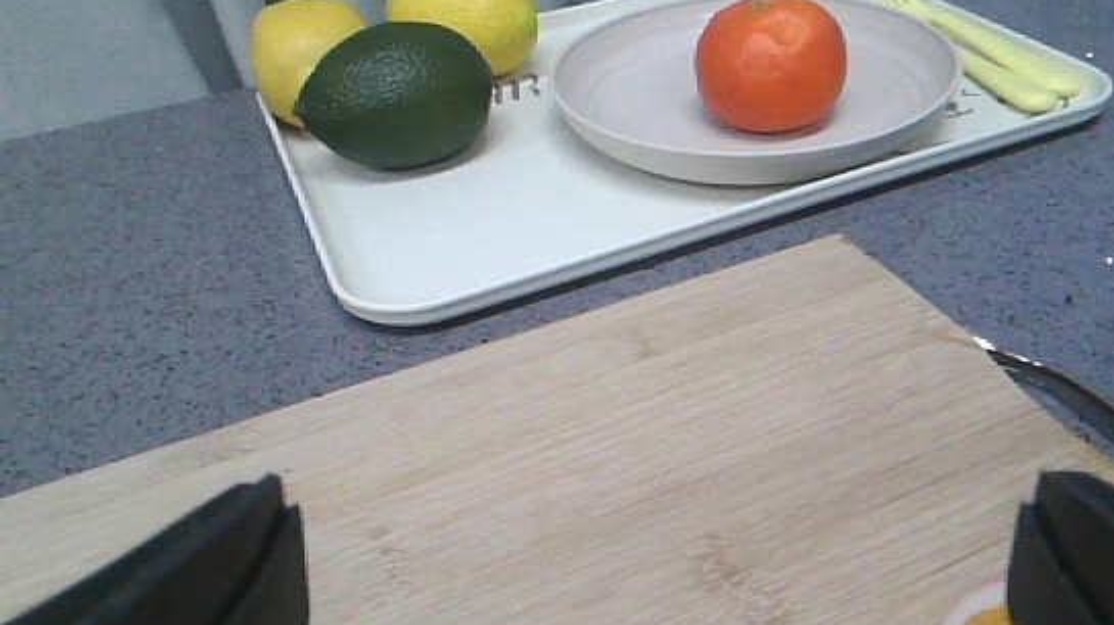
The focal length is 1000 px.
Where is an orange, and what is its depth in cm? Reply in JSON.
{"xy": [769, 52], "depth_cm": 44.0}
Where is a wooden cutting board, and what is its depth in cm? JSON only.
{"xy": [642, 548], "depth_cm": 26.9}
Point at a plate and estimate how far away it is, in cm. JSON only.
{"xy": [624, 82], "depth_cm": 54.2}
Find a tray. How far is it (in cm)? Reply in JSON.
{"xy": [528, 215], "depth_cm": 43.3}
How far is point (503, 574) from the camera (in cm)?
26.4
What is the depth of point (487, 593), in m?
0.259
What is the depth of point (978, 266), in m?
0.386
